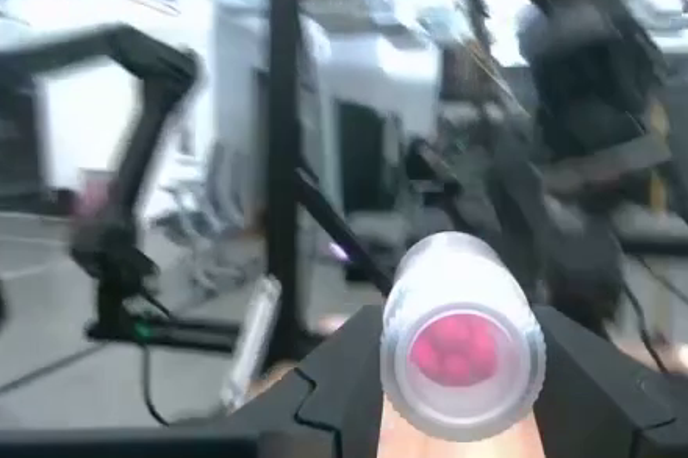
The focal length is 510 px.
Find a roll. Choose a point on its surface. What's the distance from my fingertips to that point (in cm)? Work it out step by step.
Where the fingertips would meet: at (464, 323), depth ≈ 10.9 cm
Roll: at (462, 349), depth ≈ 9.0 cm
Forward = object depth - fingertip depth = 9.0 - 10.9 = -1.9 cm
Right of the fingertips ≈ -0.2 cm
Down from the fingertips ≈ 0.1 cm
Distance = √(forward² + right² + down²) = √((-1.9)² + (-0.2)² + 0.1²) = 1.9 cm
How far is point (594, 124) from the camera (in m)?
0.290
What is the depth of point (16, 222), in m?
4.203
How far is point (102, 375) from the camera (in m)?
2.287
